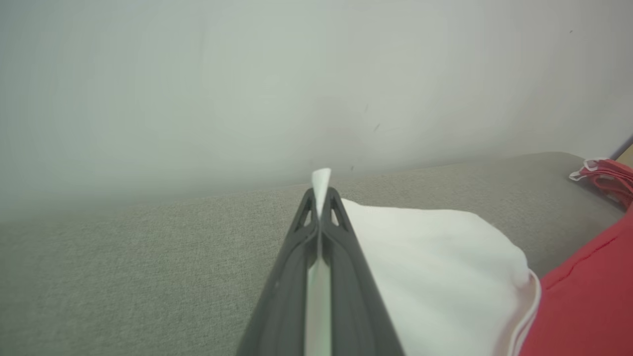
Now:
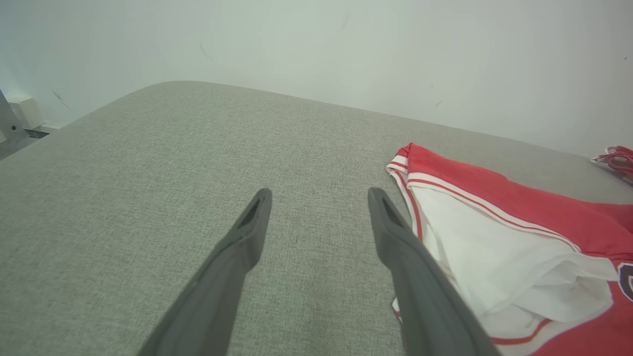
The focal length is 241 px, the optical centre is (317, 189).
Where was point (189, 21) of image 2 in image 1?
out of view
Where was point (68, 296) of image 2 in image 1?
out of view
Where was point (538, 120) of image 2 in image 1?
[476, 136]
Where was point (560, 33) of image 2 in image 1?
[503, 37]
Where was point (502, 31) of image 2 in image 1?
[440, 41]
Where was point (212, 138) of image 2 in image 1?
out of view
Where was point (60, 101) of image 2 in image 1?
out of view
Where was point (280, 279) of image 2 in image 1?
out of view
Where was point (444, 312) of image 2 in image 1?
on the gripper
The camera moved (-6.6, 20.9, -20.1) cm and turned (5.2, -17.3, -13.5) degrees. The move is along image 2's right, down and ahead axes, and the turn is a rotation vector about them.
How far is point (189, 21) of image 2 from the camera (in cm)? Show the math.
In image 1: out of view, so can't triangulate
Depth ~ 53.1 cm
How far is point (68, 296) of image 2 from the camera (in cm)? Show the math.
In image 1: out of view, so can't triangulate
Depth ~ 14.0 cm
